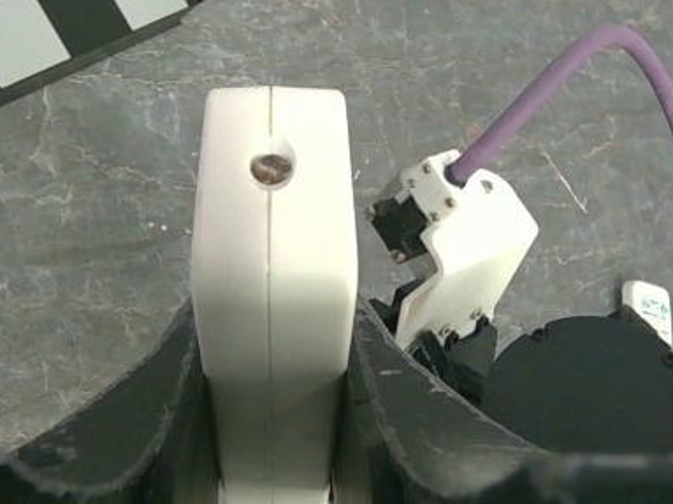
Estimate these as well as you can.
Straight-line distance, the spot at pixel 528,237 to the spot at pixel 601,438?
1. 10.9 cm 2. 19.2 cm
1
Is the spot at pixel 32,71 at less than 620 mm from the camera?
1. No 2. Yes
2
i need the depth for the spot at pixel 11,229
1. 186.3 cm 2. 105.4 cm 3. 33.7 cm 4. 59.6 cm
3
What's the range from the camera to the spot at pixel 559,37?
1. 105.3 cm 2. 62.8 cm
2
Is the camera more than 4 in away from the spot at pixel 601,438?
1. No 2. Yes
2
